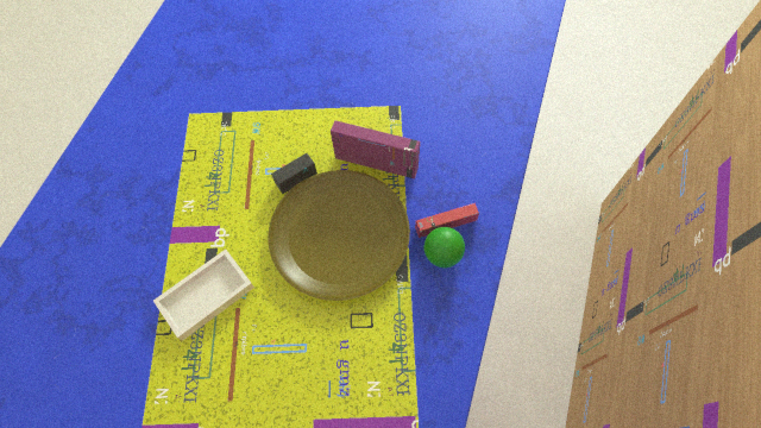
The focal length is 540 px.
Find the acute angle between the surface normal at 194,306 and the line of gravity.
0°.

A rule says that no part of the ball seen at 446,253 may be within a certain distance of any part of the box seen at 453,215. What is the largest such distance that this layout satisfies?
0.5 cm.

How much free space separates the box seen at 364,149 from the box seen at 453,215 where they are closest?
6.5 cm.

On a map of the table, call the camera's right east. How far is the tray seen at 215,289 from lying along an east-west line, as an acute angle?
40°.

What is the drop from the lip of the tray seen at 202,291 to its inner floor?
1.1 cm.

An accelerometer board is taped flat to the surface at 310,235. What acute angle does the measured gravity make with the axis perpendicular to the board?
0°.

